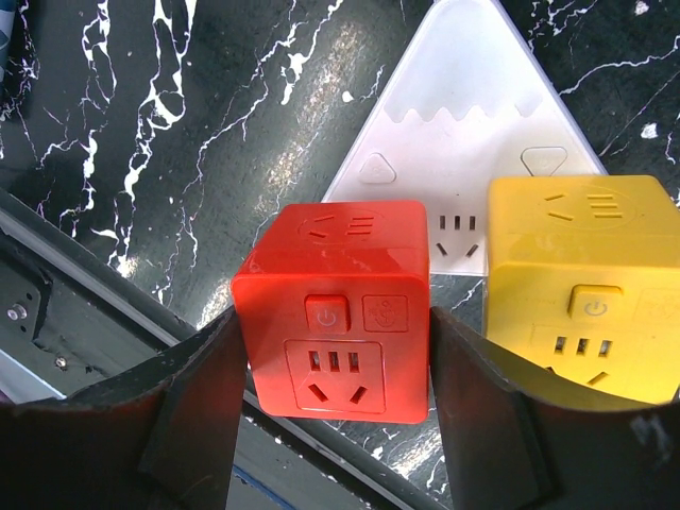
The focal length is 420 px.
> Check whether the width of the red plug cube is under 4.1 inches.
yes
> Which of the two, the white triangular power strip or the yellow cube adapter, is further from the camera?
the white triangular power strip
